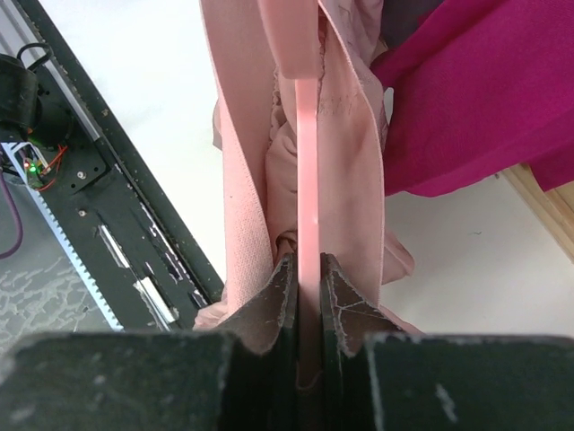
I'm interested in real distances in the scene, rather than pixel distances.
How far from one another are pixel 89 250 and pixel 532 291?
0.593 metres

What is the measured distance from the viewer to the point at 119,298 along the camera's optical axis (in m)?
0.542

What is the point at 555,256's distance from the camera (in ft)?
1.533

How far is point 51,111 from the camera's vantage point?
0.537 metres

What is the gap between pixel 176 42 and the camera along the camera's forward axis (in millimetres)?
576

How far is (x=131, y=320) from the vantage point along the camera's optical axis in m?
0.537

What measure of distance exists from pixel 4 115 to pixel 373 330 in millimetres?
513

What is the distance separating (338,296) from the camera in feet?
0.319

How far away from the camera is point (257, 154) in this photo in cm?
17.9

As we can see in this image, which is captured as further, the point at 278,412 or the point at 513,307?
the point at 513,307

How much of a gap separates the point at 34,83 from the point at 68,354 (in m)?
0.552

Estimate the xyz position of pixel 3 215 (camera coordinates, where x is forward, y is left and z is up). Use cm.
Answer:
(58.4, 40.6, -0.1)

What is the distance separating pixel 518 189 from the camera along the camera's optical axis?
1.573 ft

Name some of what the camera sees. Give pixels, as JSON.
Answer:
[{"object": "hanger bar", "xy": [306, 153]}]

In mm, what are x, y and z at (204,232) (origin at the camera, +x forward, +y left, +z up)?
(540, 112, -23)

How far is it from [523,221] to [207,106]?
0.454 meters

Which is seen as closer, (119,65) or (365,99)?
(365,99)

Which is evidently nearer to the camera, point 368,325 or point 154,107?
point 368,325
